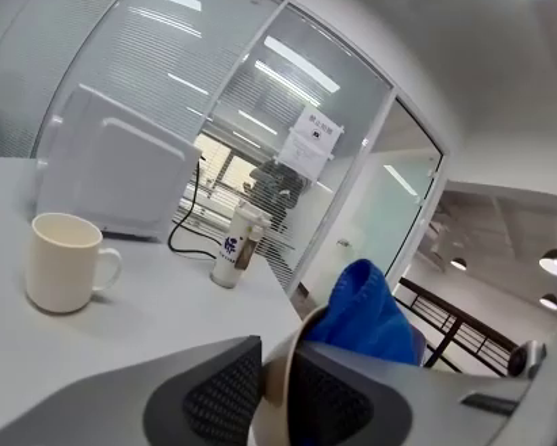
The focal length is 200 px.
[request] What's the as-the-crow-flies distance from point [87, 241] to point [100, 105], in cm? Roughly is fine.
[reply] 23 centimeters.
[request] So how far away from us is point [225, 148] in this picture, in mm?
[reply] 1207 millimeters.
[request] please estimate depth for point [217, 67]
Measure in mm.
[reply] 1077 millimeters.
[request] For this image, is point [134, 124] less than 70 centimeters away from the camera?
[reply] Yes.
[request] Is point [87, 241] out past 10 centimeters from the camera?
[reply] Yes.
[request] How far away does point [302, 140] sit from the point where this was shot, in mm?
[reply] 1323 millimeters.
